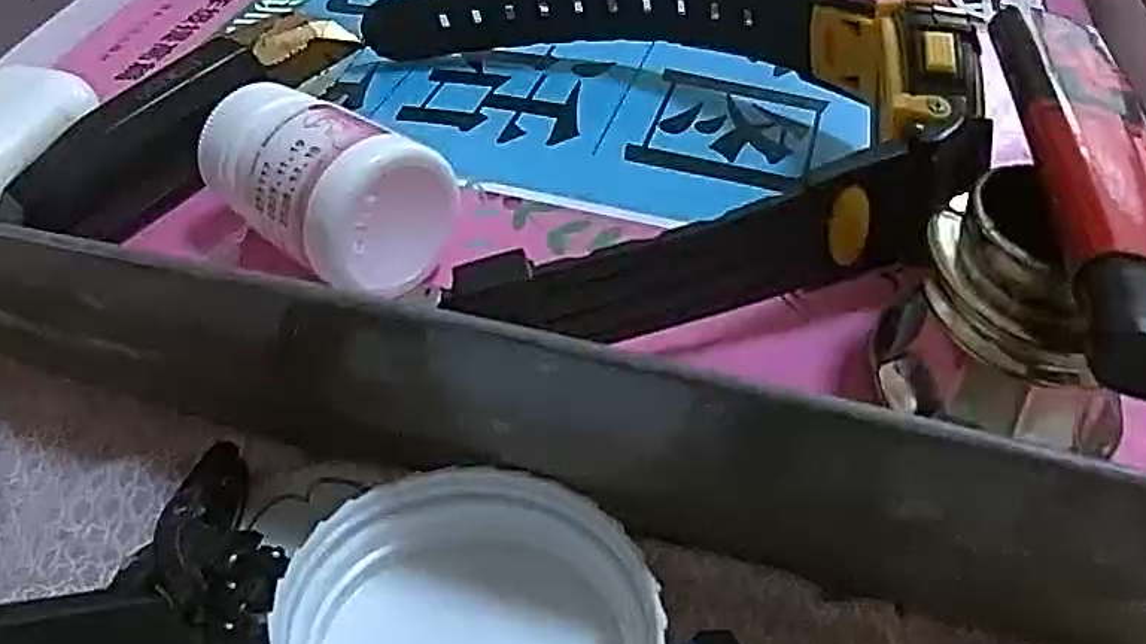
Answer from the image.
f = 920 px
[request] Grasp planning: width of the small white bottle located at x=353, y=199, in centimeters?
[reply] 2.4
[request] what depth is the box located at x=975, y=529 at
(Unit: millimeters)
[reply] 98
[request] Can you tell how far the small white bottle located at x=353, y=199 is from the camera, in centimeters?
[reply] 13.1
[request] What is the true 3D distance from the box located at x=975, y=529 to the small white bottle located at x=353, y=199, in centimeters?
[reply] 9.6
